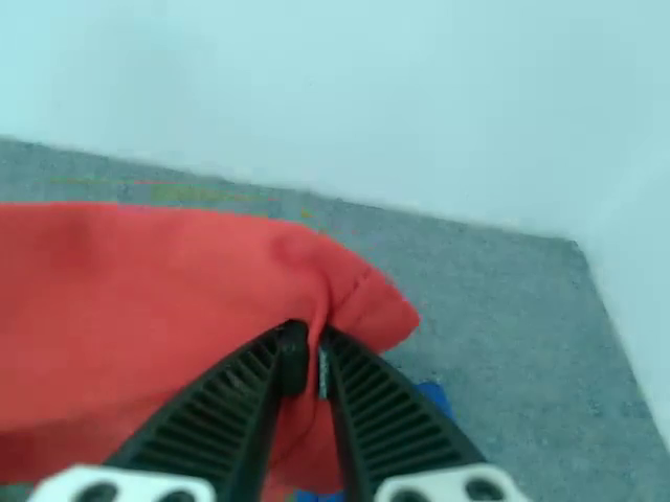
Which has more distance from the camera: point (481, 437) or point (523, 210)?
Point (523, 210)
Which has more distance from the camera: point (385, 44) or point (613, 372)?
Point (613, 372)
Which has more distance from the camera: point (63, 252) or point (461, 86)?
Point (461, 86)
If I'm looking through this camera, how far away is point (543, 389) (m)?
0.496 m
